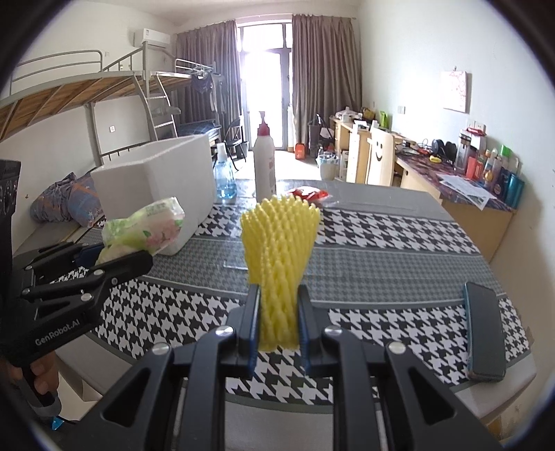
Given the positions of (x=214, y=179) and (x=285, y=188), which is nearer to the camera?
(x=214, y=179)

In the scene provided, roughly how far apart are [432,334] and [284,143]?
394.9 centimetres

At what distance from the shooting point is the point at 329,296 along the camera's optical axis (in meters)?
0.25

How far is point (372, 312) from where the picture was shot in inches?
8.90

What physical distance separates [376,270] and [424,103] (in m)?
1.84

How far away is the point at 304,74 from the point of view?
277.5 centimetres

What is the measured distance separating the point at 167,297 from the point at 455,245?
1.696ft

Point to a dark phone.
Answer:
(484, 329)

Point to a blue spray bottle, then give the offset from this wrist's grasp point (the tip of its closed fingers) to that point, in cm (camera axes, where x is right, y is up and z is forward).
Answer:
[225,179], offset (-11.8, 16.4, 32.9)

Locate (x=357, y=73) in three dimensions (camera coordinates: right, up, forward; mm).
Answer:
(1344, 2759, 2615)

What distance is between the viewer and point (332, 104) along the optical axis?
3.06 m

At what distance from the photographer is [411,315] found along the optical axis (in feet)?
0.70

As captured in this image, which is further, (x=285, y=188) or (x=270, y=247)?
(x=285, y=188)

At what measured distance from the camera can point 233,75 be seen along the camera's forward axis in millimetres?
2831

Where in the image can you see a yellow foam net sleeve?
(279,250)

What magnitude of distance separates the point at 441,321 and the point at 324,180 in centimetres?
45.0

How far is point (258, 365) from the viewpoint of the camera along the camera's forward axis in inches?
7.14

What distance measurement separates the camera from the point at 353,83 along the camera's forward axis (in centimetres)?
274.5

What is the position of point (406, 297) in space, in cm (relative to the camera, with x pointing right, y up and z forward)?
(17.1, -8.1, 23.7)

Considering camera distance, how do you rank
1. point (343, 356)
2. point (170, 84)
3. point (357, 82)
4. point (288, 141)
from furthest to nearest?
point (288, 141) → point (357, 82) → point (170, 84) → point (343, 356)
